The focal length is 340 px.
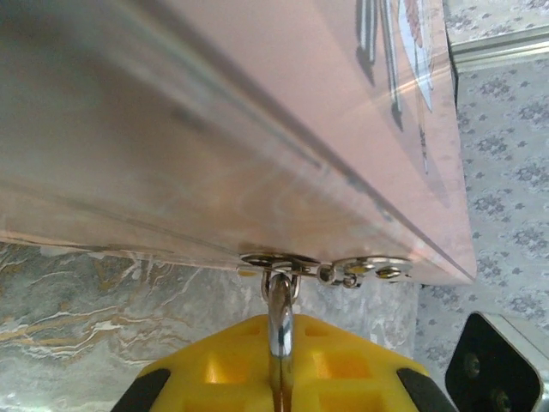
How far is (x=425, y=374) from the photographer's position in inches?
2.41

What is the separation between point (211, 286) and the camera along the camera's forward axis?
17.3 centimetres

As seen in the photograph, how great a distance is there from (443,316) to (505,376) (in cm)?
57.9

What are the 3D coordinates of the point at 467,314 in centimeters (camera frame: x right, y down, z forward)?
(34.7, 19.9, 61.4)

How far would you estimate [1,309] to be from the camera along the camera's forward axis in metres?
0.101

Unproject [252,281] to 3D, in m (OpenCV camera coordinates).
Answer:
(-0.016, 0.045, 0.200)

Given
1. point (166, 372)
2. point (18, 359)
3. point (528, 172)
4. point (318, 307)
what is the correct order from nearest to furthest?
point (166, 372), point (18, 359), point (318, 307), point (528, 172)

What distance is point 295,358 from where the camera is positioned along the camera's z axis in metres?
0.067

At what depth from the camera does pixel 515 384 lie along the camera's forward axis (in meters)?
0.118

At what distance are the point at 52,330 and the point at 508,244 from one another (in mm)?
689

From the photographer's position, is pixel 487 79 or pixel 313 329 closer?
pixel 313 329

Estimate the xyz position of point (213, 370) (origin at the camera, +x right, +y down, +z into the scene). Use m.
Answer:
(-0.013, 0.033, 0.068)

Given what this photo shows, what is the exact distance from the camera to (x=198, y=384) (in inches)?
2.33

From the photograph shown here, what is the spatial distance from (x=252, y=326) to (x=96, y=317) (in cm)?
7.6

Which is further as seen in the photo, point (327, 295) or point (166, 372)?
point (327, 295)

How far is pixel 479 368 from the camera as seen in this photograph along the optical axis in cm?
13.5

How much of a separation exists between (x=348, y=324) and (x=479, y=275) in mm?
416

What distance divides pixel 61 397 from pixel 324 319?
204mm

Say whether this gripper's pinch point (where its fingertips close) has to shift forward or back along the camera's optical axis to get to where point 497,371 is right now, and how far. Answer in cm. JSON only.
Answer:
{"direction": "forward", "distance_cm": 3.3}

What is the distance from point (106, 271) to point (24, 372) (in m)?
0.038

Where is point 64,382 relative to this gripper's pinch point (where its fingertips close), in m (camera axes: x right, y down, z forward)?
(-0.076, 0.026, 0.023)

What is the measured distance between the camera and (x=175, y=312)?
15.4cm

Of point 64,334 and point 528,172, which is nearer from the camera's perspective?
point 64,334

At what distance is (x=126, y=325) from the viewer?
134 mm

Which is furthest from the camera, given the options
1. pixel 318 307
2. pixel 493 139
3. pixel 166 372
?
pixel 493 139

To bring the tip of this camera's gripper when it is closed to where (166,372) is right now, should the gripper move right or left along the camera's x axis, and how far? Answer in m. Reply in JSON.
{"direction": "left", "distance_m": 0.022}

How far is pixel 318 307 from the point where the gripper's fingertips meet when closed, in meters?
0.189
